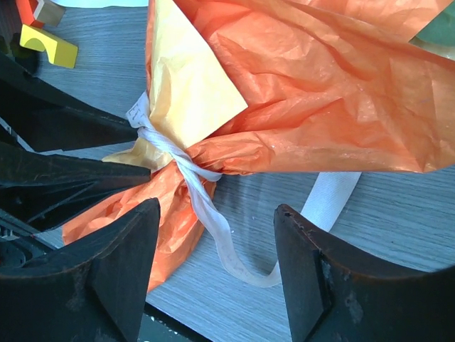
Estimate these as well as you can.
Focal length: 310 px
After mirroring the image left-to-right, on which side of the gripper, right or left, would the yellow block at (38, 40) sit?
Right

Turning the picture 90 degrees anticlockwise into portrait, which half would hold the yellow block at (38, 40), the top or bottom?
Bottom

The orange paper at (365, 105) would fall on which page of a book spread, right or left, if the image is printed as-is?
Right

